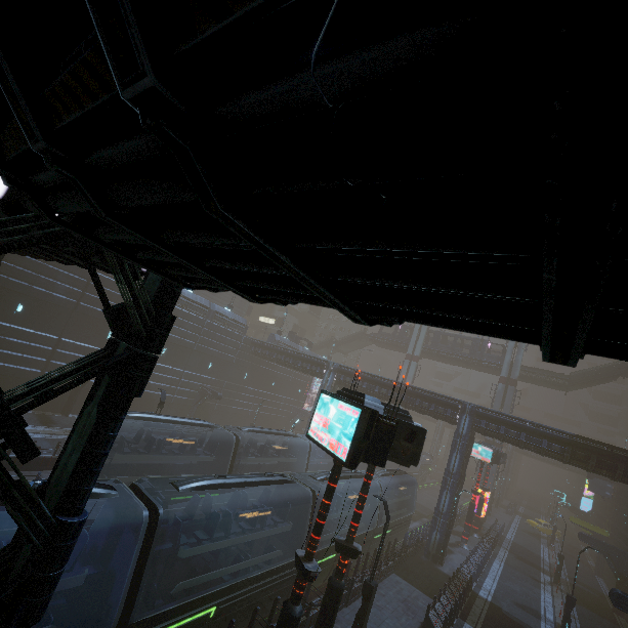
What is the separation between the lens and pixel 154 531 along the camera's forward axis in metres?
9.01

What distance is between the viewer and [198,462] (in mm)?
20744

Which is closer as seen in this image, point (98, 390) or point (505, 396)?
point (98, 390)

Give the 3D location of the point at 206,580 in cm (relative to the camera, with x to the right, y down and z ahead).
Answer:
(-350, 871, 1057)

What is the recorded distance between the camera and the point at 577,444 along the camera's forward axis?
22.1m

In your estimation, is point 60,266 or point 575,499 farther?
point 575,499

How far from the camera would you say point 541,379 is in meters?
45.2

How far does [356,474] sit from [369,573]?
507 centimetres

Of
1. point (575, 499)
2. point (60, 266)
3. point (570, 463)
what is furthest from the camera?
point (575, 499)

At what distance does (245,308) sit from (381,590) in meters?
43.4

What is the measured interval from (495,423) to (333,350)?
44.5 m

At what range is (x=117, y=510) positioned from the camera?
944 centimetres

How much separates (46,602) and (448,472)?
27103 mm

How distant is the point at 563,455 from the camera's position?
22.6 meters

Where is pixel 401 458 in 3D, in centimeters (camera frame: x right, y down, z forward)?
(283, 473, 1057)

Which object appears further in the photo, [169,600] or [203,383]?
[203,383]

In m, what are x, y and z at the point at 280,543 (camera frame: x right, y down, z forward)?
(-1.58, 10.81, 15.22)

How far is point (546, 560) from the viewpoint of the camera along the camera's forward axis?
35.1 meters

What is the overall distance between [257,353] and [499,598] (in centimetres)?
3138

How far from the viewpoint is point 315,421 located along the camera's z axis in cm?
999

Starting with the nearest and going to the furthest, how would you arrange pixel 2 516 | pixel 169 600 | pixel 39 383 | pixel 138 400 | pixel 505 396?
pixel 39 383, pixel 169 600, pixel 2 516, pixel 138 400, pixel 505 396

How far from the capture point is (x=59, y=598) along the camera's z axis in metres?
9.25

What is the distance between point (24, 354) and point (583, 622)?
45.6 m
